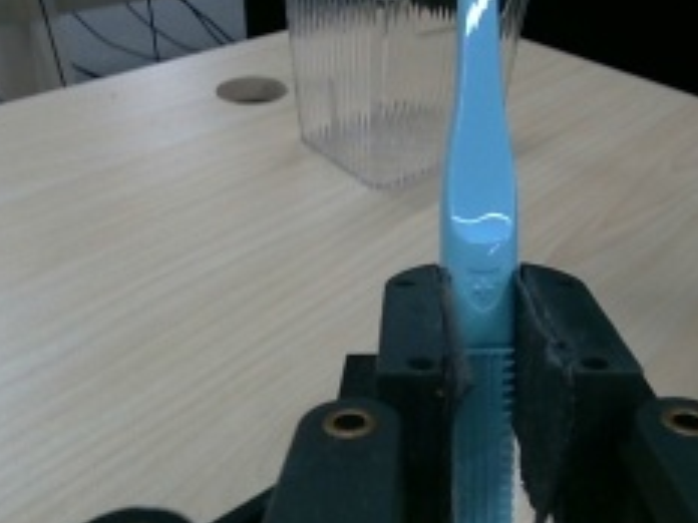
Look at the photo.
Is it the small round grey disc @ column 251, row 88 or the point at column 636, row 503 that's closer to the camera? point at column 636, row 503
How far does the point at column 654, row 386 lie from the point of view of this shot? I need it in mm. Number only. 249
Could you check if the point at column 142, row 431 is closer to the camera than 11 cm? no
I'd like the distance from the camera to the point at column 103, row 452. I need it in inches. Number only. 9.0
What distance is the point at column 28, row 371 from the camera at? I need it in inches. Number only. 10.2
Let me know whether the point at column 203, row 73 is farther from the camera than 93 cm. no
